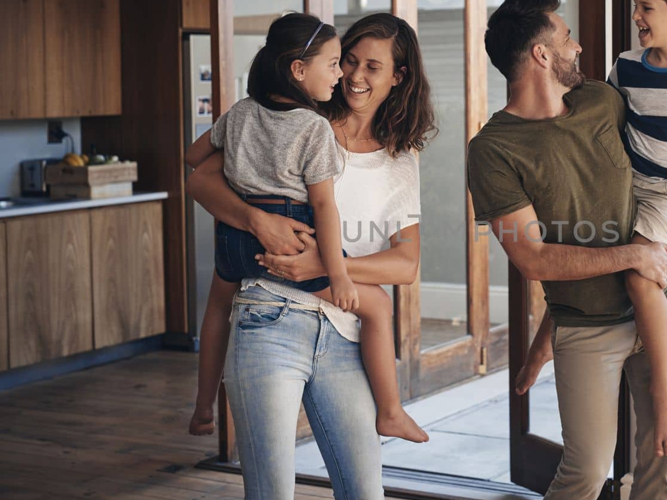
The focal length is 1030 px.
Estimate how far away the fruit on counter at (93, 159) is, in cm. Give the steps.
Endpoints: (61, 162), (132, 162)
Physical span ≈ 40.2 cm
Apparent span = 132 - 61 = 71 px
Distance = focal length * physical span / apparent span = 1030 * 40.2 / 71 = 583.2 cm
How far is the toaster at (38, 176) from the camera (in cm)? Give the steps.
Endpoints: (20, 162), (61, 162)
Physical span ≈ 23.5 cm
Apparent span = 61 - 20 = 41 px
Distance = focal length * physical span / apparent span = 1030 * 23.5 / 41 = 590.4 cm
